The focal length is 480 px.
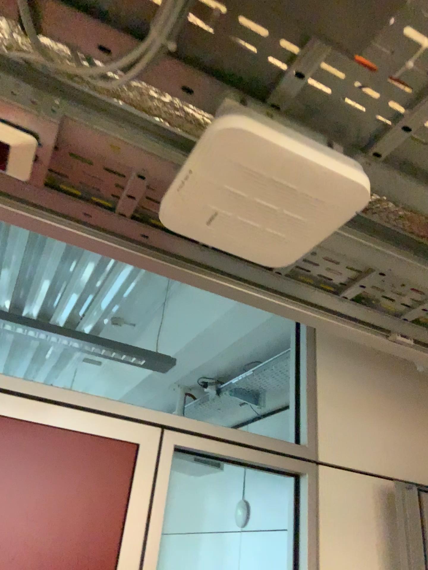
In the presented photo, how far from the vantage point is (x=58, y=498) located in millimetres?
1041

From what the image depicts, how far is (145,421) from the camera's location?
1199 mm

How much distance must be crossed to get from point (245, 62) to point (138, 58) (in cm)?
12

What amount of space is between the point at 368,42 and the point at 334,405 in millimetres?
1244

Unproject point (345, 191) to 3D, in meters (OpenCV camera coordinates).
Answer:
(0.16, -0.11, 0.57)

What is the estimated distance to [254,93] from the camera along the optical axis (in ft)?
1.84

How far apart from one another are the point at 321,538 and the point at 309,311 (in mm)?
688

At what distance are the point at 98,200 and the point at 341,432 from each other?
107 centimetres

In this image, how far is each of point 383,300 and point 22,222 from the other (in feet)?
2.24

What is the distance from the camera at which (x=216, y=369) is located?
3.30 metres

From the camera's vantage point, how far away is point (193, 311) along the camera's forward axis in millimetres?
2748

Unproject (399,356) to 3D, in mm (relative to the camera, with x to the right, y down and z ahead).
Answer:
(494, 205, 1266)

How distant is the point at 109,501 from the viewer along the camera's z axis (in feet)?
3.56

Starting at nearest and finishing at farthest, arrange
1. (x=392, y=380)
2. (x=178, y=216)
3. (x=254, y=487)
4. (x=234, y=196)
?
(x=234, y=196)
(x=178, y=216)
(x=392, y=380)
(x=254, y=487)

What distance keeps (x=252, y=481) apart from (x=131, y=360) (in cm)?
129

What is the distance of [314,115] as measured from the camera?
0.59 meters

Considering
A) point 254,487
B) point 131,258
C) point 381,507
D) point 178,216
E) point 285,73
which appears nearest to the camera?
point 285,73

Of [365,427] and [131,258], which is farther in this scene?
[365,427]

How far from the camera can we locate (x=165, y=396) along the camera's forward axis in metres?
3.71

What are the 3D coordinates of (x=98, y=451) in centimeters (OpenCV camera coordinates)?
(-27, 41, 112)

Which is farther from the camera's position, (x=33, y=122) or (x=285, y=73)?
(x=33, y=122)

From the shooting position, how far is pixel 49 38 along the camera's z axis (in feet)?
1.83
